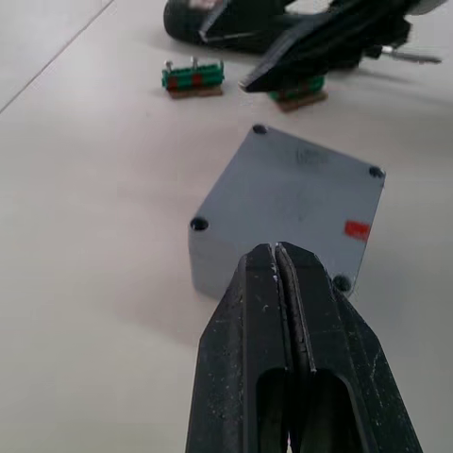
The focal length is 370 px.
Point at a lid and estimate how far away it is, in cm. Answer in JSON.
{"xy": [299, 193], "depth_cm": 15.6}
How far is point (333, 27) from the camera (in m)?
0.161
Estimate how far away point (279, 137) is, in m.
0.169
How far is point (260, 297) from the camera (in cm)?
6.8
